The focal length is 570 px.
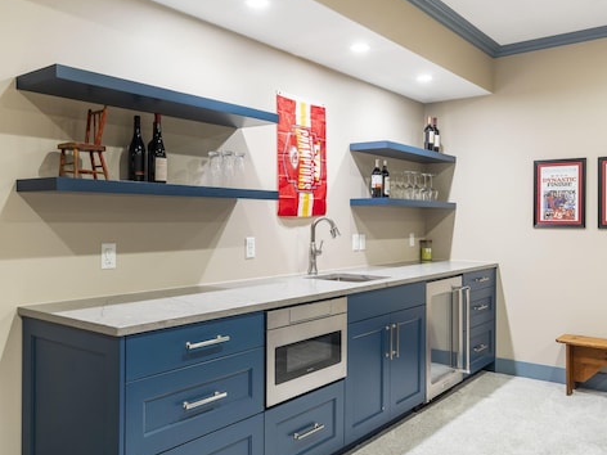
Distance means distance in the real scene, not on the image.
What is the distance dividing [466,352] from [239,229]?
1.96 metres

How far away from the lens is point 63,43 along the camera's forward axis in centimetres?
240

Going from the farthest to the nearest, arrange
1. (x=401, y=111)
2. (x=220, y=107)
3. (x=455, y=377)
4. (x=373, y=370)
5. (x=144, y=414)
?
(x=401, y=111)
(x=455, y=377)
(x=373, y=370)
(x=220, y=107)
(x=144, y=414)

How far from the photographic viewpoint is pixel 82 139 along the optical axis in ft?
8.15

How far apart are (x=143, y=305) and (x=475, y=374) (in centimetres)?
312

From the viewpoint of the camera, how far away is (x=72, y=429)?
208 cm

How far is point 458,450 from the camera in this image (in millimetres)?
3064

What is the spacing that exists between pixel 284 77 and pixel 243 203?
0.87m

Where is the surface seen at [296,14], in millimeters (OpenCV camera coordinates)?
(-36, -1092, 2926)

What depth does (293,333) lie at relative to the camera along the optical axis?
258cm

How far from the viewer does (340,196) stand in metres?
4.04

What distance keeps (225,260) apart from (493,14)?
8.23 ft

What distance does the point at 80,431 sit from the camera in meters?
2.04

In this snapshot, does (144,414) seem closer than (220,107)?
Yes

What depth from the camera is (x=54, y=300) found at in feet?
7.87

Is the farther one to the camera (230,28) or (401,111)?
(401,111)

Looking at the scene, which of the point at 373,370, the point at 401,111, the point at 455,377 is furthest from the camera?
the point at 401,111

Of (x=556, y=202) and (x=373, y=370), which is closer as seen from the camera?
(x=373, y=370)

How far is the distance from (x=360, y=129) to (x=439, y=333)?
62.1 inches

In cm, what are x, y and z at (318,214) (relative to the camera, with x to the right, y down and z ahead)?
(10, -9, 382)

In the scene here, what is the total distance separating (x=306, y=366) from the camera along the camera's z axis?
8.76 feet

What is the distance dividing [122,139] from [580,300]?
3479 mm

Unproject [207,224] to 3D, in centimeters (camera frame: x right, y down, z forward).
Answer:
(-51, -2, 303)
